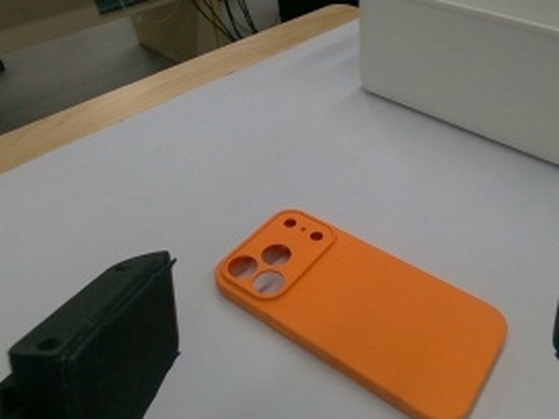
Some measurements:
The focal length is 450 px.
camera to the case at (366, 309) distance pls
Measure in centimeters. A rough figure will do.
about 23 centimeters

